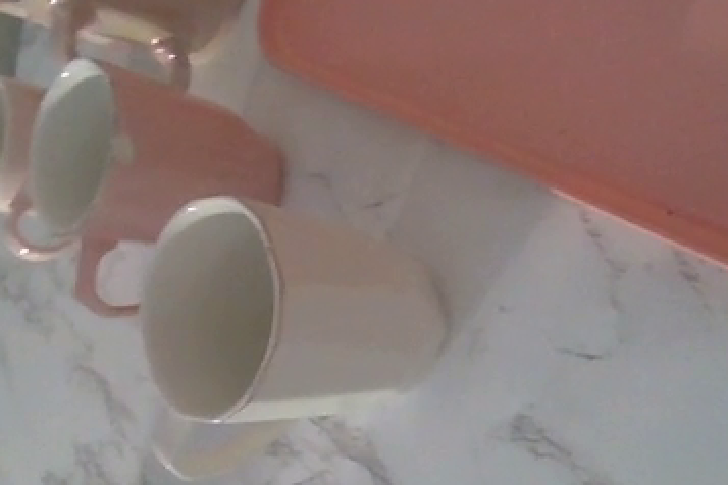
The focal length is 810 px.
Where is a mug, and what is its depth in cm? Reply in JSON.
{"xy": [282, 318], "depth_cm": 26.8}
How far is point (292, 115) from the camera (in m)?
0.433
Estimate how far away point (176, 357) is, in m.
0.320
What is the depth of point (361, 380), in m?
0.317
